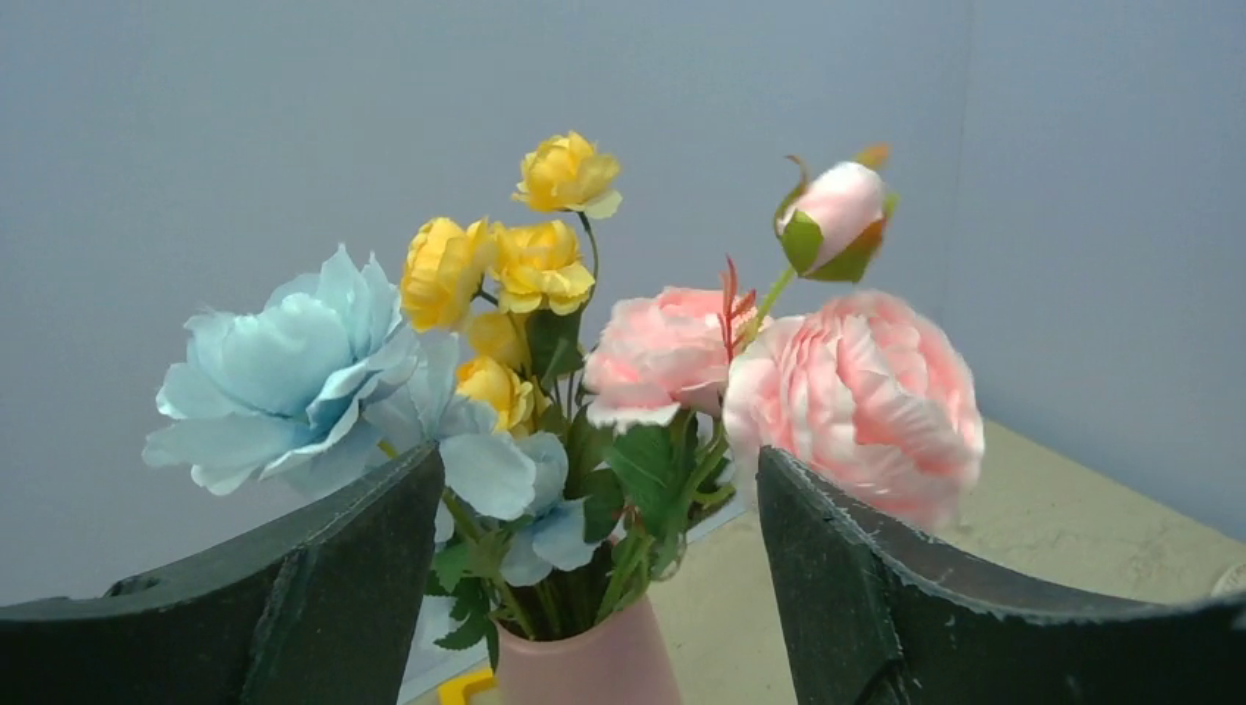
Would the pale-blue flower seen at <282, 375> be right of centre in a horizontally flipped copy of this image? yes
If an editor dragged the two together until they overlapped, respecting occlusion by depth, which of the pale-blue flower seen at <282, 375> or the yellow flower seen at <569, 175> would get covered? the yellow flower
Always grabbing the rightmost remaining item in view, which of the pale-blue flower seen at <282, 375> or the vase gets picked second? the pale-blue flower
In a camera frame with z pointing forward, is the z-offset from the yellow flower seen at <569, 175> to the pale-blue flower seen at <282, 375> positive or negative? negative
